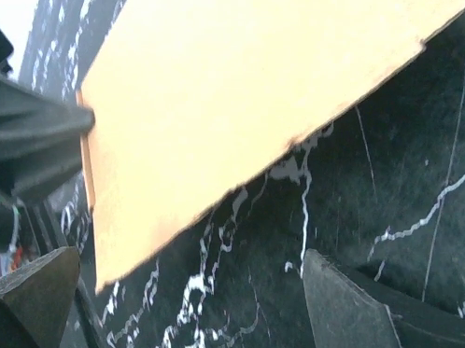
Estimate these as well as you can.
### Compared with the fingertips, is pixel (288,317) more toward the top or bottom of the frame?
bottom

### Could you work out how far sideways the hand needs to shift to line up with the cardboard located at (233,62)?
right by 1.7 centimeters

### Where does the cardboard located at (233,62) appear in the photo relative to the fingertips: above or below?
above

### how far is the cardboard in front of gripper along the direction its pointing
around 5.0 centimeters

